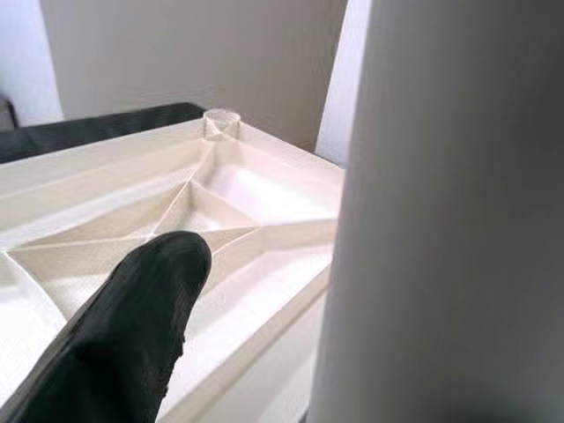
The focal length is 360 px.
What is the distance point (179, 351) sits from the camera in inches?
3.00

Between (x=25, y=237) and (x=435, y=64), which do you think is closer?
(x=435, y=64)

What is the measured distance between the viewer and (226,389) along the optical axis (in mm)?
190

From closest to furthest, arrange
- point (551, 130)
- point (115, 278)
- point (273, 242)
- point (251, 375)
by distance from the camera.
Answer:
point (551, 130) < point (115, 278) < point (251, 375) < point (273, 242)

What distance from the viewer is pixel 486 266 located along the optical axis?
0.055 meters

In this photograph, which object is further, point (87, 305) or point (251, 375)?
point (251, 375)

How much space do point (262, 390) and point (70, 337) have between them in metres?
0.156

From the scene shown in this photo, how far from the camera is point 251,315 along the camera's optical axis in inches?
9.30

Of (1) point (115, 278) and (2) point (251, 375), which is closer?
(1) point (115, 278)

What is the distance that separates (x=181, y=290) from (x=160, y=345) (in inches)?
0.55

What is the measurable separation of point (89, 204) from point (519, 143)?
0.333 meters

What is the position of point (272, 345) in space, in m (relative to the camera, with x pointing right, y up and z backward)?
(-0.005, -0.085, -0.220)

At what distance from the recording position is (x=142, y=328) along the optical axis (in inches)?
2.58

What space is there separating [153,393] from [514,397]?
6.6 centimetres

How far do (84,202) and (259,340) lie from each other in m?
0.205

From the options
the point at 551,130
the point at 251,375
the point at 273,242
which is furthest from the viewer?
the point at 273,242

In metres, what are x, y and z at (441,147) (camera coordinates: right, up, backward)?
(0.023, 0.009, -0.051)

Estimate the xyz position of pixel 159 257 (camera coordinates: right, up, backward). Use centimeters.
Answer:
(-2.7, -1.1, -7.8)

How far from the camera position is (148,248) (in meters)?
0.081

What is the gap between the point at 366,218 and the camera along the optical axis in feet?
0.200

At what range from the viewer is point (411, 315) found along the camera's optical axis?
0.060 metres

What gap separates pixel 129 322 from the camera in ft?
0.210

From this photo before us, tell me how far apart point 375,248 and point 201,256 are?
0.159 ft
